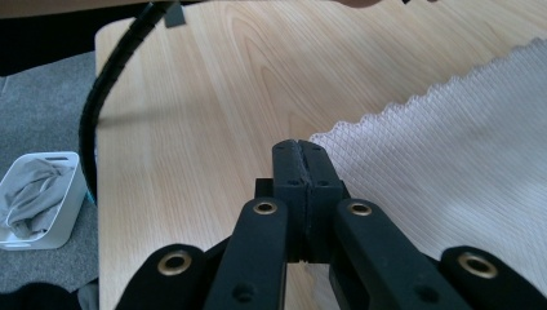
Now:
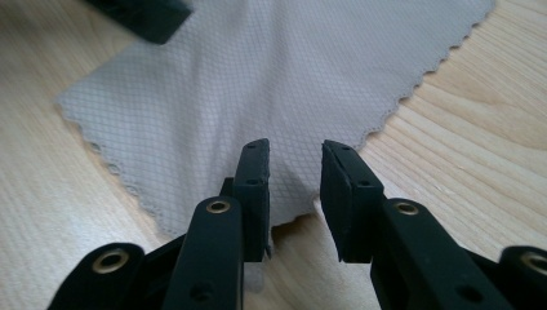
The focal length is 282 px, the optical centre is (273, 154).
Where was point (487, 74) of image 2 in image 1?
out of view
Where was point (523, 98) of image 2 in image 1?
out of view
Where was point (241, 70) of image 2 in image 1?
out of view
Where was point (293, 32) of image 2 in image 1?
out of view
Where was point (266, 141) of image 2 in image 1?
on the gripper
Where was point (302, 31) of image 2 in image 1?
out of view
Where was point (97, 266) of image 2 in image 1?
on the gripper
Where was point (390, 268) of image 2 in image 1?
on the gripper
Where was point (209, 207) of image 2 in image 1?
on the gripper
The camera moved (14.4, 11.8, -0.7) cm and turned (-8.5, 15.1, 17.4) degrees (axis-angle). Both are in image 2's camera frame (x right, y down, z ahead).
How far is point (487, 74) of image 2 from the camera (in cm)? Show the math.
In image 1: out of view, so can't triangulate
Depth by eye ≈ 15.6 cm
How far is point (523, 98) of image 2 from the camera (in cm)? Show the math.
In image 1: out of view, so can't triangulate
Depth by eye ≈ 14.9 cm
